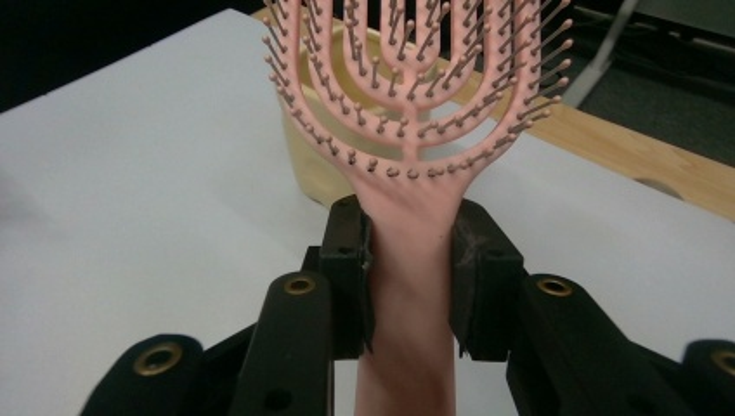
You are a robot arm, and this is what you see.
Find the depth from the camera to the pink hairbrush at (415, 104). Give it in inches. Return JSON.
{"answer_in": 3.2}
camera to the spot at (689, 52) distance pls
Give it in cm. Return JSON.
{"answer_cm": 149.4}
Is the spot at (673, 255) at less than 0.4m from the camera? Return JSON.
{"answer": true}
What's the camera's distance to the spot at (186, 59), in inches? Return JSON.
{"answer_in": 17.1}
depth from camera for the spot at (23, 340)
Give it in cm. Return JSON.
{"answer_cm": 23.7}
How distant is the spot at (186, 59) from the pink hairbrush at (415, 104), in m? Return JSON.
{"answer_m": 0.442}
